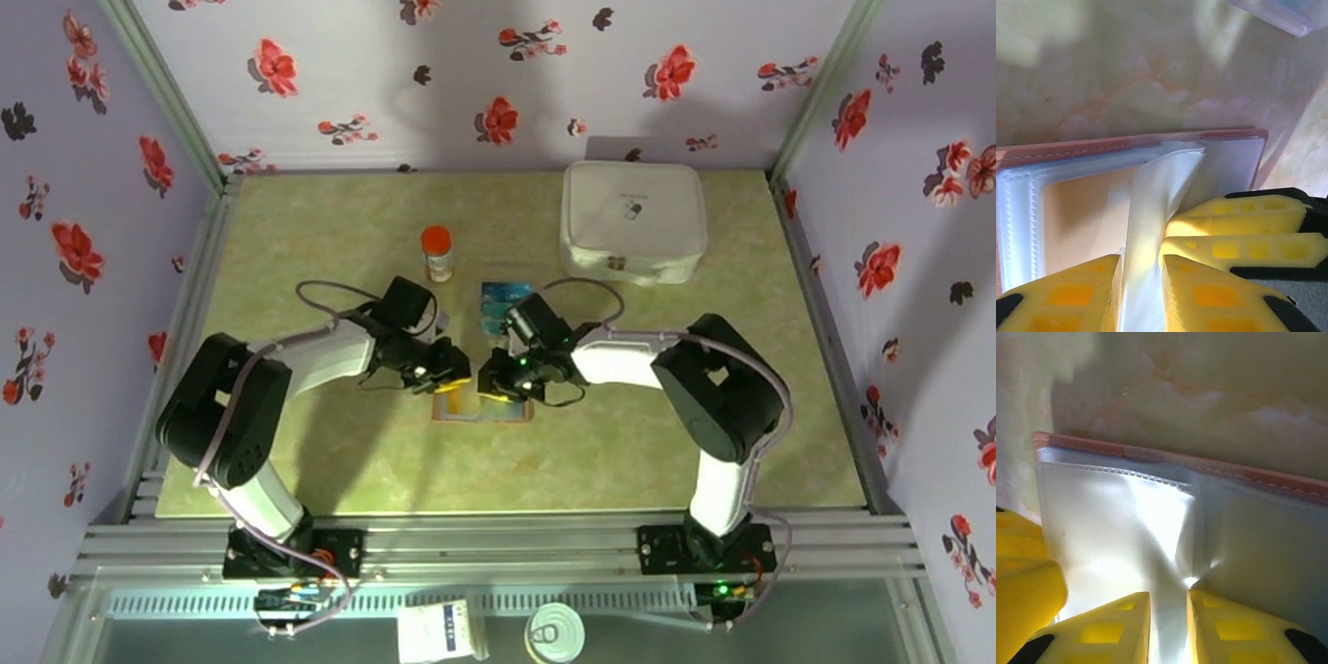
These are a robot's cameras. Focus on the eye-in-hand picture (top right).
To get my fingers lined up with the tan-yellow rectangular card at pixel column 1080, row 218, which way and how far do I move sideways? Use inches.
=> About 1 in to the left.
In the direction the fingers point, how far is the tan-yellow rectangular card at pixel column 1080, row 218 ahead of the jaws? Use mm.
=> Looks like 8 mm.
